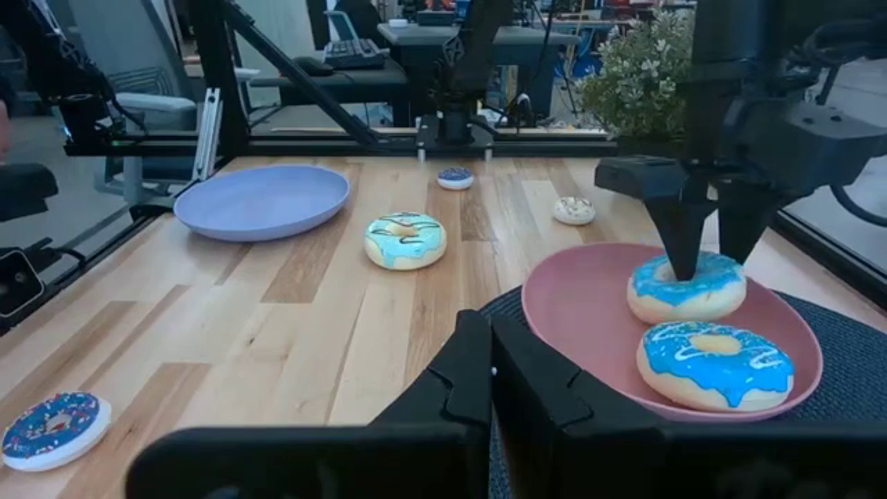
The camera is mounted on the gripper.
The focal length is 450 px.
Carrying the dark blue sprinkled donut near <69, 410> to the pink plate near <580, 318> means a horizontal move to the right in the frame.
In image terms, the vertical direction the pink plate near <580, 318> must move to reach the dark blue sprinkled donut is down.
